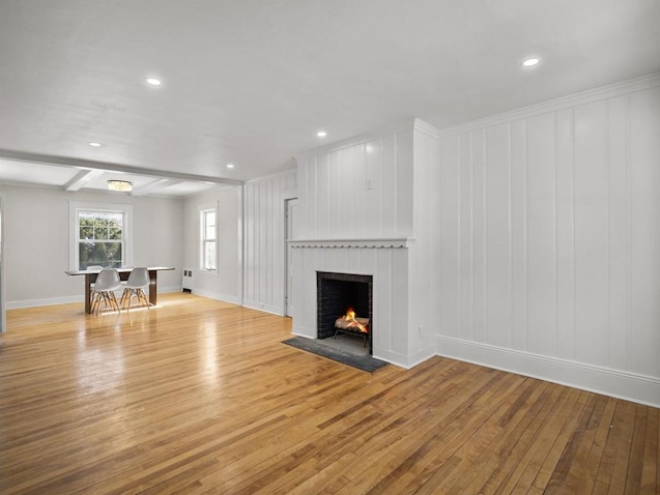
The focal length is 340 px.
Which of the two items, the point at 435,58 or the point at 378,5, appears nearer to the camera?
the point at 378,5

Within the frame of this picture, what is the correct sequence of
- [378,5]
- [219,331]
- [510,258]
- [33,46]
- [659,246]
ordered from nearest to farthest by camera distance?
[378,5] < [33,46] < [659,246] < [510,258] < [219,331]

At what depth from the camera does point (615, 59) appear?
8.25ft

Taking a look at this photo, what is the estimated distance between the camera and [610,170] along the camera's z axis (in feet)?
9.63

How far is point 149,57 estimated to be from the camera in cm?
243

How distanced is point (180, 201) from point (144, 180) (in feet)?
7.88

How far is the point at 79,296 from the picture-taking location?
803 cm

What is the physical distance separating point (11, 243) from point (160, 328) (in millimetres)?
4610

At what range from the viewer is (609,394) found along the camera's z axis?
9.54 feet

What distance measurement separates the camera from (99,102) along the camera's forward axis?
10.4ft

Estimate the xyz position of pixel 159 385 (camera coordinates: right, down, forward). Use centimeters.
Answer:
(-157, 127, 315)

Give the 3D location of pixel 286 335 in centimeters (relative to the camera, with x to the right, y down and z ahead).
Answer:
(-62, 125, 490)

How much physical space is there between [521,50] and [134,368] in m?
4.47

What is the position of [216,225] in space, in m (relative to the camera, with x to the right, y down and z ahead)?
(-2.79, -0.55, 8.40)

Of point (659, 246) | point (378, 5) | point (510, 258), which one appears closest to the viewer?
point (378, 5)

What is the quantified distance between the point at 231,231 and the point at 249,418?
582 cm

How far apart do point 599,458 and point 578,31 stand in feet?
8.72

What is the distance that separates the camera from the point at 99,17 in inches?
78.7

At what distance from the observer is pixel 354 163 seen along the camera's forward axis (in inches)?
167

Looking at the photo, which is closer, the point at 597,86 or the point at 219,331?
the point at 597,86

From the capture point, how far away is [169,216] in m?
9.47

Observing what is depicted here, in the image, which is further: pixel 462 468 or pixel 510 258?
pixel 510 258

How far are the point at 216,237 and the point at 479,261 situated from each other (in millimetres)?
6501
